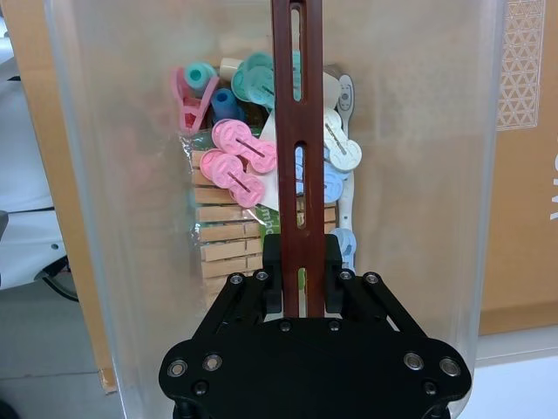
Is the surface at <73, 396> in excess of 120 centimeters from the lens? No
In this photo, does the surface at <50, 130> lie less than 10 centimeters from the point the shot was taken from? No
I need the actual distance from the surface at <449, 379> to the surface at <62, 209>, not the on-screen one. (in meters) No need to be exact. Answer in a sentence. Going straight from the surface at <449, 379> to the surface at <62, 209> covers 0.33 meters.
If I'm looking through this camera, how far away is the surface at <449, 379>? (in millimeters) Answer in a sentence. From the viewpoint of this photo, the surface at <449, 379> is 103 millimeters away.
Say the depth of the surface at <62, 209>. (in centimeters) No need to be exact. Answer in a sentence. Looking through the camera, the surface at <62, 209> is about 31 centimeters away.
